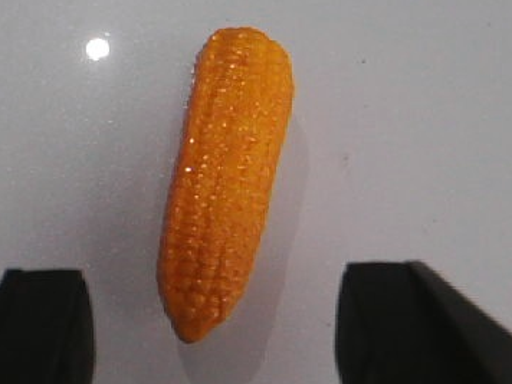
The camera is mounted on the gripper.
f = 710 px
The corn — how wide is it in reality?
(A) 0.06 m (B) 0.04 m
B
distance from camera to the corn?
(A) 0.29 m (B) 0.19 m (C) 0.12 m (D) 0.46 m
A
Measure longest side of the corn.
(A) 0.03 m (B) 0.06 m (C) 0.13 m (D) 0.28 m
C
